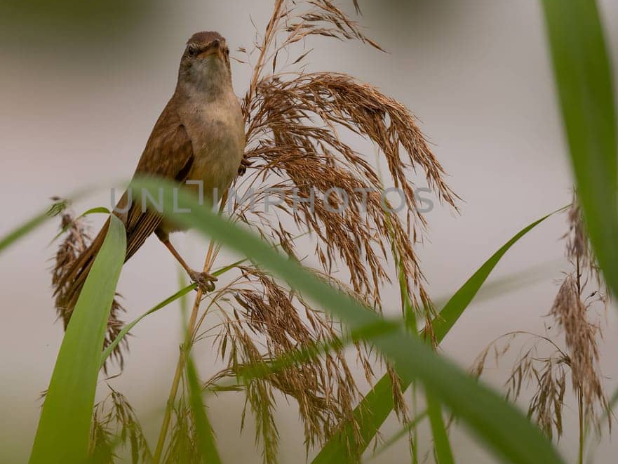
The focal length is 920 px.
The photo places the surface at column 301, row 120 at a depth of 45.4 cm.
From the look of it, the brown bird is 49.6 cm from the camera.
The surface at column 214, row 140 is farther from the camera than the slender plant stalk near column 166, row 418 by 7.1 cm.
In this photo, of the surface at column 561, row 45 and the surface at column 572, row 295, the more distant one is the surface at column 572, row 295.
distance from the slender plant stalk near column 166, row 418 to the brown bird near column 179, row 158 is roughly 14.5 cm
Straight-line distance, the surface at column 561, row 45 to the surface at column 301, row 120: 23.5 cm.
